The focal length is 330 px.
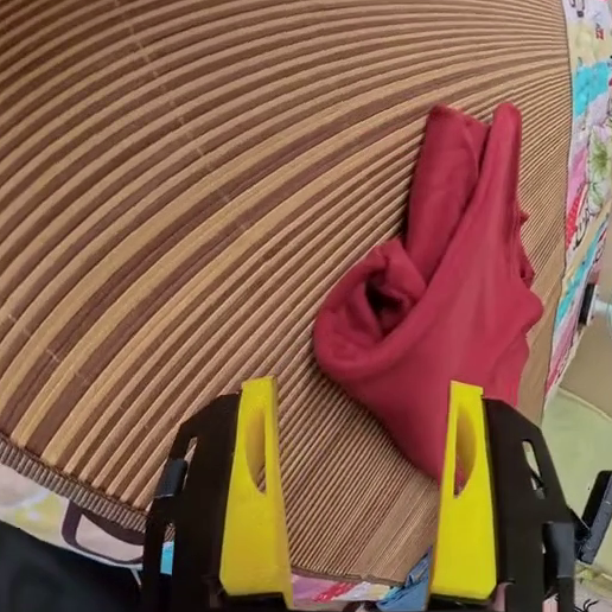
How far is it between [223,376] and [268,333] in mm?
34

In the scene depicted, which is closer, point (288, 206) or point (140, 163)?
point (140, 163)

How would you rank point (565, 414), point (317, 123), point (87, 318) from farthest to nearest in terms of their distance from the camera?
point (565, 414) > point (317, 123) > point (87, 318)

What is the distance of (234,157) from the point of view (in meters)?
0.152

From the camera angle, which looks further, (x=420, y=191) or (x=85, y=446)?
(x=420, y=191)

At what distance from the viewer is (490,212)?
8.76 inches

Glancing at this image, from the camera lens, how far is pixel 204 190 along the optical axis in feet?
0.483

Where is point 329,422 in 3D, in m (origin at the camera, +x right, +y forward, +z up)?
(0.016, 0.234, -0.084)

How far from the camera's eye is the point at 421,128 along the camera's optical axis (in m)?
0.228

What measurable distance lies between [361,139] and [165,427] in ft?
0.637

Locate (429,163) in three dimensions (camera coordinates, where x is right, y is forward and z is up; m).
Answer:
(0.082, 0.222, 0.105)

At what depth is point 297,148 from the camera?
17.2cm

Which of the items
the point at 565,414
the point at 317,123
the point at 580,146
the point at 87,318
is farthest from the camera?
the point at 565,414

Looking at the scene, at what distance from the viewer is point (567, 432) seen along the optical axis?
158.1cm

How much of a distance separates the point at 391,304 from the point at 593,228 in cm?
114.1

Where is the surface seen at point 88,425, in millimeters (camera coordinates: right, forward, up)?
(-98, 127, -45)

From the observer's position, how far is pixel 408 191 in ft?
0.775

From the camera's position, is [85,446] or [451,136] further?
[451,136]

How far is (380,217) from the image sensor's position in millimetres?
223

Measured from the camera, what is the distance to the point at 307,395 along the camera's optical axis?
0.214m

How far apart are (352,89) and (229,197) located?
0.103 meters

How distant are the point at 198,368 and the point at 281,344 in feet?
0.166

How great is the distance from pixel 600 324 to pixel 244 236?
162.1 centimetres
